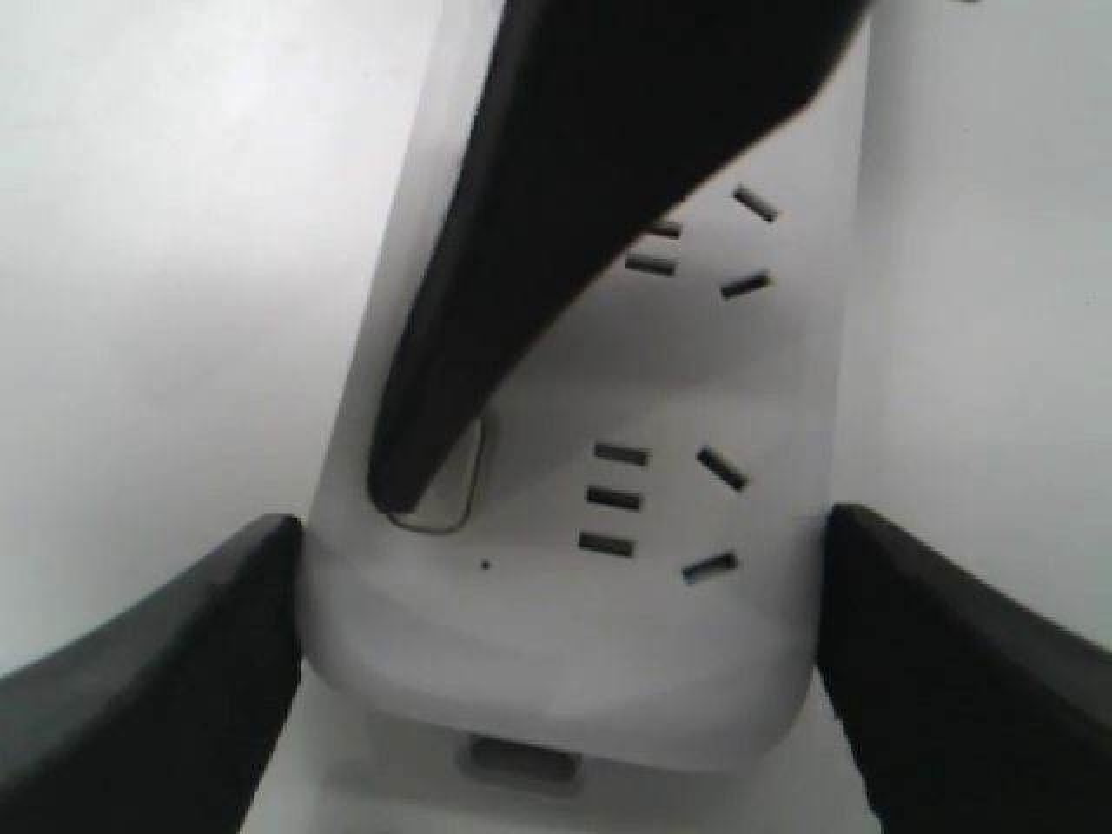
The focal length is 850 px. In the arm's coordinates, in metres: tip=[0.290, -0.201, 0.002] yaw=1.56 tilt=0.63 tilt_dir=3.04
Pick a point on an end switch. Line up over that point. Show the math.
End switch: pixel (461, 501)
Going straight down, the gripper lands at: (564, 606)
Gap right in the picture ≈ -0.015 m
Gap up in the picture ≈ 0.013 m
Picture right, in the arm's axes = (cos(yaw), sin(yaw)) = (cos(1.56), sin(1.56)) = (0.011, 1.000)
Picture up, in the arm's axes = (-sin(yaw), cos(yaw)) = (-1.000, 0.011)
Move = gap right × picture right + gap up × picture up = -0.015 × (0.011, 1.000) + 0.013 × (-1.000, 0.011) = (-0.013, -0.015) m
Target = tip + move = (0.290, -0.201) + (-0.013, -0.015) = (0.277, -0.216) m
Distance to move = √((-0.013)² + (-0.015)²) = 0.01985 m
Already lined up (within 0.02 m)? 0.01985 < 0.02, so yes
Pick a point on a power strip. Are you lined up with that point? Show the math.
Power strip: pixel (695, 645)
Going straight down, the gripper lands at: (564, 606)
Gap right in the picture ≈ 0.015 m
Gap up in the picture ≈ -0.005 m
Picture right, in the arm's axes = (cos(yaw), sin(yaw)) = (cos(1.56), sin(1.56)) = (0.011, 1.000)
Picture up, in the arm's axes = (-sin(yaw), cos(yaw)) = (-1.000, 0.011)
Move = gap right × picture right + gap up × picture up = 0.015 × (0.011, 1.000) + (-0.005) × (-1.000, 0.011) = (0.005, 0.015) m
Target = tip + move = (0.290, -0.201) + (0.005, 0.015) = (0.295, -0.186) m
Distance to move = √(0.005² + 0.015²) = 0.016 m
Lined up (within 0.02 m)? 0.016 < 0.02, so yes
